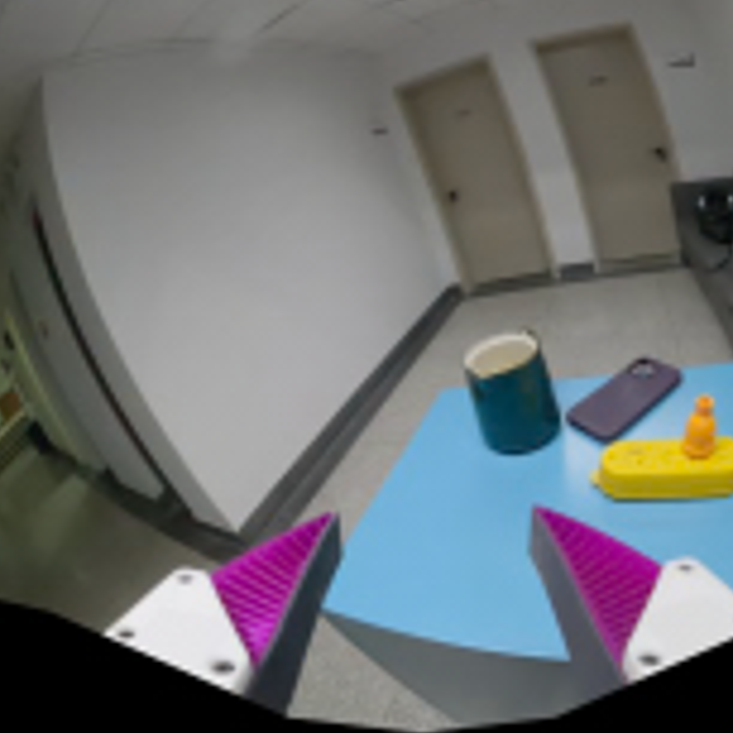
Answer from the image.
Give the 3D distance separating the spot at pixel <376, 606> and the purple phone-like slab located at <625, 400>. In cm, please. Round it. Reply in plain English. From the spot at pixel <376, 606> to the purple phone-like slab located at <625, 400> it is 37 cm.
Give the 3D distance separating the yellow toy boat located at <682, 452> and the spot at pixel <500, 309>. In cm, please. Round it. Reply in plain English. From the yellow toy boat located at <682, 452> to the spot at pixel <500, 309> it is 303 cm.
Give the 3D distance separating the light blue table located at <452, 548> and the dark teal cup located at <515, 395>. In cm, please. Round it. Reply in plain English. From the light blue table located at <452, 548> to the dark teal cup located at <515, 395> it is 18 cm.
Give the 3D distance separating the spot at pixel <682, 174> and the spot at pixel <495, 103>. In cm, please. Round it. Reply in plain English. From the spot at pixel <682, 174> to the spot at pixel <495, 103> it is 170 cm.
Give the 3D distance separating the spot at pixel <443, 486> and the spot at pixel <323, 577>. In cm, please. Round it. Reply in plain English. From the spot at pixel <443, 486> to the spot at pixel <323, 577> it is 37 cm.
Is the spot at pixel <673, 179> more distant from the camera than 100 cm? Yes.
